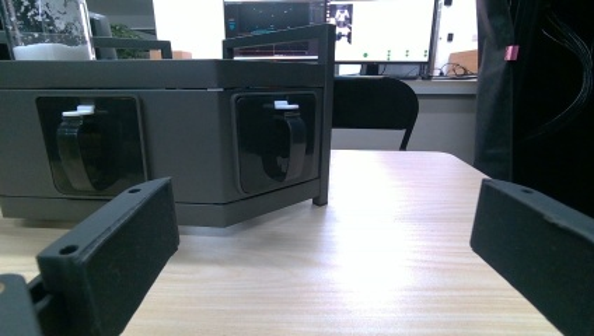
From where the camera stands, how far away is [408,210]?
0.899 ft

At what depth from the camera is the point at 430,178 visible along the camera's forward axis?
371 millimetres

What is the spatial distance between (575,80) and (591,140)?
0.222 meters

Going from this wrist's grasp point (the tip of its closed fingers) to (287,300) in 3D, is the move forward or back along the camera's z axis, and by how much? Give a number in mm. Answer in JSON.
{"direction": "forward", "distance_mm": 48}

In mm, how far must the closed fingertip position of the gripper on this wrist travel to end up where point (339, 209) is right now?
170

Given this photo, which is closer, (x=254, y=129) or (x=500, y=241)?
(x=500, y=241)

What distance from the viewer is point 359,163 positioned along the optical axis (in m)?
0.436

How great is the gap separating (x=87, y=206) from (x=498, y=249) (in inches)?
10.05

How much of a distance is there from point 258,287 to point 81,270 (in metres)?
0.125

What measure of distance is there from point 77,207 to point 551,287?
0.897ft

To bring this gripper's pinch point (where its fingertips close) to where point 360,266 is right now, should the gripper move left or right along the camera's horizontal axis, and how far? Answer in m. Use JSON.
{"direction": "right", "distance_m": 0.031}

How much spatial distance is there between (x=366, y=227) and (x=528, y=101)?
129.9cm

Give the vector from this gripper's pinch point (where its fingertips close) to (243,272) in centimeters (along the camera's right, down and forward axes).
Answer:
(-4.1, 5.6, 7.0)

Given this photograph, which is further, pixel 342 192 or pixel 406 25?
pixel 406 25

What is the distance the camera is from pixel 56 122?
0.673 ft

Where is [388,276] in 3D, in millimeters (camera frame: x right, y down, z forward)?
(55, 65, 180)

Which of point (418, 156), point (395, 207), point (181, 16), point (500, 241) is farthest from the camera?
point (181, 16)

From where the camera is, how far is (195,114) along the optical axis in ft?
0.634

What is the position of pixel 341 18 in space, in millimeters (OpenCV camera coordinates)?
(257, -857, 1747)

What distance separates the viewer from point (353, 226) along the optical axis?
24.4cm

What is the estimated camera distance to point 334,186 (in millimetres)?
336

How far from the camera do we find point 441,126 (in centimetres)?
149.3

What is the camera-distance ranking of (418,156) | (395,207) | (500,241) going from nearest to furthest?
(500,241) → (395,207) → (418,156)

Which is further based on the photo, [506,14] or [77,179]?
[506,14]

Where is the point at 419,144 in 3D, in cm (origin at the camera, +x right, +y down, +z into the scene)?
(63.5, -11.9, 157.0)

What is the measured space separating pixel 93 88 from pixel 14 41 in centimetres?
8.5

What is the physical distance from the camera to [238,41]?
349 millimetres
